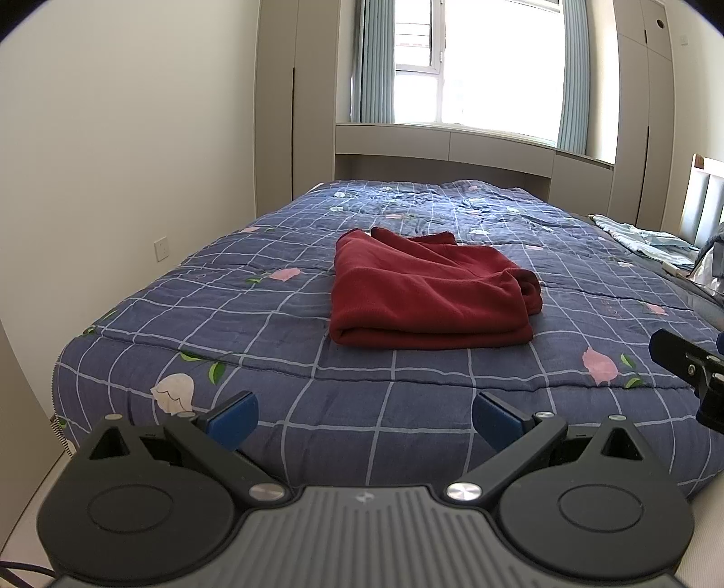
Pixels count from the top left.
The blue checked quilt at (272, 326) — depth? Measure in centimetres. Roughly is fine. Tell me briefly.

The camera is separated from the blue checked quilt at (272, 326) by 33cm.

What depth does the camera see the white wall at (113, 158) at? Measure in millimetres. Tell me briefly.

From where the picture was taken, the white wall at (113, 158) is about 886mm away.

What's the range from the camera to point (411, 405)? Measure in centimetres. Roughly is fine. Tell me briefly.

Looking through the camera, point (411, 405) is about 25cm away.

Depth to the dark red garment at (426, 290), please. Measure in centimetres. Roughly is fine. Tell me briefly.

From the lens, the dark red garment at (426, 290) is about 32cm away.

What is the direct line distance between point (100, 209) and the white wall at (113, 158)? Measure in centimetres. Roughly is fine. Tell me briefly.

A string stretched from point (100, 209) to the white wall at (113, 158) would measure 20cm.

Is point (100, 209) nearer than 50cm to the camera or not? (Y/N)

N.

